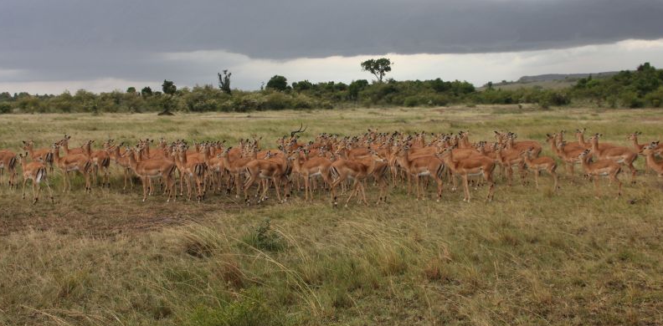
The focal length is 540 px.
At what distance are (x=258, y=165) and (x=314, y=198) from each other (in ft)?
5.80

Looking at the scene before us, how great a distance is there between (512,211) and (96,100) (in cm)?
6181

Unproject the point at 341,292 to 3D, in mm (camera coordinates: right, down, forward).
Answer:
(133, 1661, 6960)

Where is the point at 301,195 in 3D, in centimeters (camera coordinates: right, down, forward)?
(-83, 90, 1506)

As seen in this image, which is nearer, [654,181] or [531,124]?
[654,181]

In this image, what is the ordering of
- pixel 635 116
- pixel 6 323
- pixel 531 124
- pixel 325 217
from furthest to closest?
pixel 635 116, pixel 531 124, pixel 325 217, pixel 6 323

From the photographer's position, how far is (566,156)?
16.2 metres

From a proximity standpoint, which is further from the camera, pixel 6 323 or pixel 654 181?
pixel 654 181

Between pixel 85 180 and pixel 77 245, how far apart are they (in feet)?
23.0

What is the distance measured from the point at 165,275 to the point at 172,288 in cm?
47

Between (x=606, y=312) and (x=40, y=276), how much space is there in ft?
24.4

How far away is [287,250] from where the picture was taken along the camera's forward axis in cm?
883

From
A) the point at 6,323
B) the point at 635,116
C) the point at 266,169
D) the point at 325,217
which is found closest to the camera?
the point at 6,323

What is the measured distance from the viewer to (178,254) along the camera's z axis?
8.82 meters

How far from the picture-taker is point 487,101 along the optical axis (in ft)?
233

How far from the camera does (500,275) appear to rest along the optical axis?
7.44 m

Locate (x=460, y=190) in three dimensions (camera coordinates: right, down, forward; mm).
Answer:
(3670, 772, 15394)

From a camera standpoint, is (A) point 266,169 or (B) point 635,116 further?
(B) point 635,116

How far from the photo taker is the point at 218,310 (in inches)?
248

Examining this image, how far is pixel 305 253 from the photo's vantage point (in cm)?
836

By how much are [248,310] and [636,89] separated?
60.5 m

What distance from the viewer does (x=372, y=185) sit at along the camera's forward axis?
53.7ft

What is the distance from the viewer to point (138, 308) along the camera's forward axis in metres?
6.80
